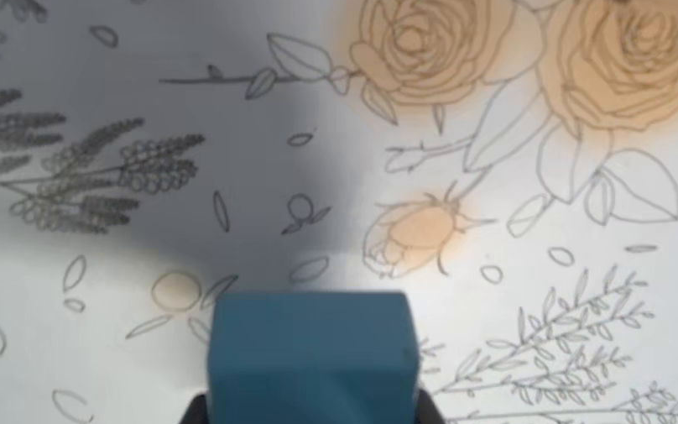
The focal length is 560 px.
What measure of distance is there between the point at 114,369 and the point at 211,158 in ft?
0.161

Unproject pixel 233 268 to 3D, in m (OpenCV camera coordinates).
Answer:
(-0.020, 0.009, 0.111)

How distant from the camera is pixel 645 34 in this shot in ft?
0.335

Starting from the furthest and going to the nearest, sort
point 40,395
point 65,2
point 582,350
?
1. point 582,350
2. point 40,395
3. point 65,2

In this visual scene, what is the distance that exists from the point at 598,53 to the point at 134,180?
85mm

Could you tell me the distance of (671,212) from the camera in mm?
128

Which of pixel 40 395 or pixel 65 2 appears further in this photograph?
pixel 40 395

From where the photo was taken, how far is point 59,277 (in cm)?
10.3

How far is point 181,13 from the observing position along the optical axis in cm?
8.2

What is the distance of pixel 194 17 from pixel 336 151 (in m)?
0.034

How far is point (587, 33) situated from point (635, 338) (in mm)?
79

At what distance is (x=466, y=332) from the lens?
0.439ft

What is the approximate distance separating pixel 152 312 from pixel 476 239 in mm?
65

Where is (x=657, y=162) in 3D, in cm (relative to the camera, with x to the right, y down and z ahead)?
(6.4, -1.0, 11.9)

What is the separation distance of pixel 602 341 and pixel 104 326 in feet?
0.368

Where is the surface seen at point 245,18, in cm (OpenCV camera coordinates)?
(-1.5, -2.9, 8.4)

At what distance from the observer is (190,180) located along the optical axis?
3.86 inches

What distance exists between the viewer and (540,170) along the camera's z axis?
0.373 ft

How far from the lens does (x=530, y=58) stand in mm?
99

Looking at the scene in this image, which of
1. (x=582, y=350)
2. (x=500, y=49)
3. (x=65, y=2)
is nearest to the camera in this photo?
(x=65, y=2)

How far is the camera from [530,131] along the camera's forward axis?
108 mm

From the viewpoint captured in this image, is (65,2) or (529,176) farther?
(529,176)
